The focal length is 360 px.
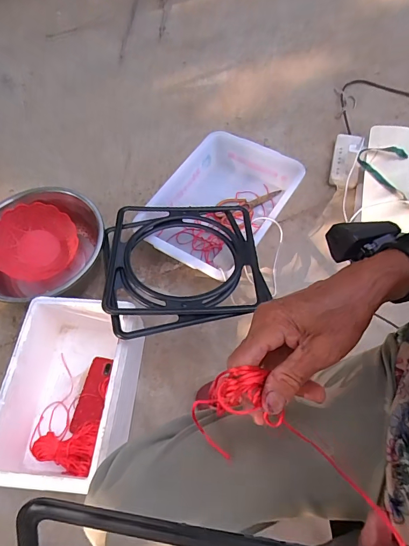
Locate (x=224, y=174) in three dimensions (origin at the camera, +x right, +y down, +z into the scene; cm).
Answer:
(5.8, -29.0, 105.9)

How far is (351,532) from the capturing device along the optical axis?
38.0 cm

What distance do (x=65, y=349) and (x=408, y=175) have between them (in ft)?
3.07

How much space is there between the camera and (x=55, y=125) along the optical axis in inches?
47.20

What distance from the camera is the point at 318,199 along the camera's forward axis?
3.347 feet

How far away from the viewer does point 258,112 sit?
1209mm

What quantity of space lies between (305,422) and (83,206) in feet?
2.59

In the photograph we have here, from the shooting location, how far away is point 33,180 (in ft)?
3.76

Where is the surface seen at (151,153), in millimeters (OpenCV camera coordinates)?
(-167, -377, 1131)

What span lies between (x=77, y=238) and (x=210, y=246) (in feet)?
1.19

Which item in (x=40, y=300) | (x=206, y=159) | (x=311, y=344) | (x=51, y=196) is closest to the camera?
(x=311, y=344)

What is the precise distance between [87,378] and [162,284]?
28.7cm

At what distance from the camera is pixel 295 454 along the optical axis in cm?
31.5

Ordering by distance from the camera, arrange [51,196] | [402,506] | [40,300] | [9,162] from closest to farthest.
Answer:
1. [402,506]
2. [40,300]
3. [51,196]
4. [9,162]

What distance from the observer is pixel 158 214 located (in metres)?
0.92

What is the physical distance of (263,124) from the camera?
3.900 feet

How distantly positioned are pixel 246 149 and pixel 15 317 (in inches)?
30.15

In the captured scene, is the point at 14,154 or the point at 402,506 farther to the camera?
the point at 14,154

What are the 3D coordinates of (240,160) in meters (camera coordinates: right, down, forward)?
(0.106, -0.327, 1.047)

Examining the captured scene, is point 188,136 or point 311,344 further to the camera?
point 188,136

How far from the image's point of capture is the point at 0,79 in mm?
1380

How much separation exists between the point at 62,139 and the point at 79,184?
17.7cm

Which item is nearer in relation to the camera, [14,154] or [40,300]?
[40,300]
